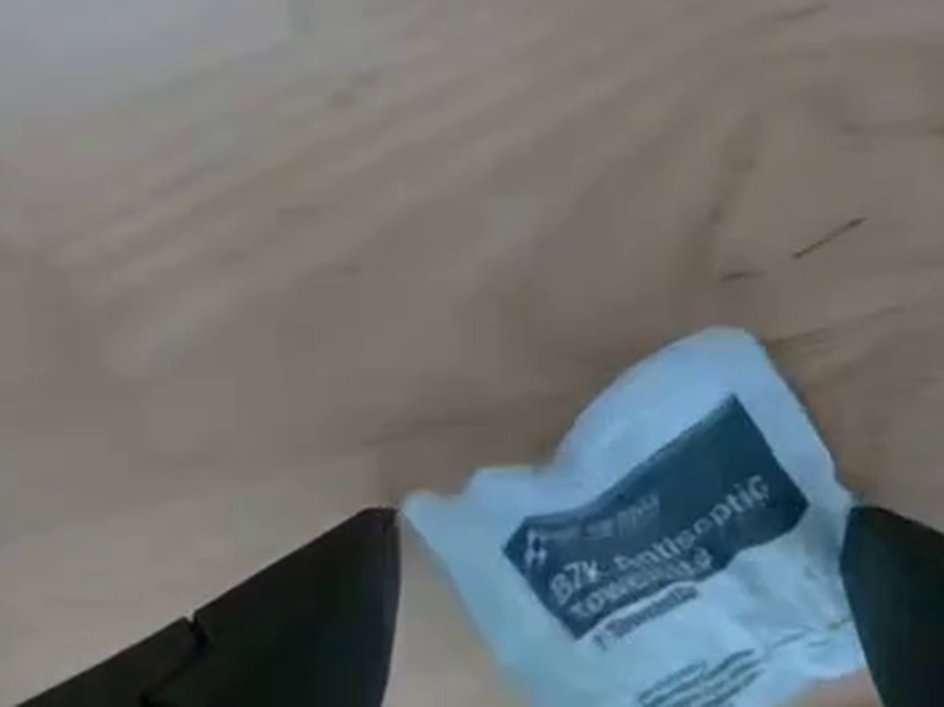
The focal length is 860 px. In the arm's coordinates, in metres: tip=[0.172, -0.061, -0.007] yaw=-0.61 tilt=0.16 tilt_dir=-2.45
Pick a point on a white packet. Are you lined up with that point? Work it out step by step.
White packet: pixel (647, 562)
Where the gripper would land: (618, 536)
Error right in the picture ≈ 0.004 m
Error up in the picture ≈ 0.001 m
Picture right, in the arm's axes = (cos(yaw), sin(yaw)) = (cos(-0.61), sin(-0.61)) = (0.820, -0.573)
Picture up, in the arm's axes = (-sin(yaw), cos(yaw)) = (0.573, 0.820)
Move = error right × picture right + error up × picture up = 0.004 × (0.820, -0.573) + 0.001 × (0.573, 0.820) = (0.004, -0.001) m
Goal = tip + move = (0.172, -0.061) + (0.004, -0.001) = (0.176, -0.062) m
Length of the move = √(0.004² + (-0.001)²) = 0.004 m
Lined up (within 0.02 m)? 0.004 < 0.02, so yes
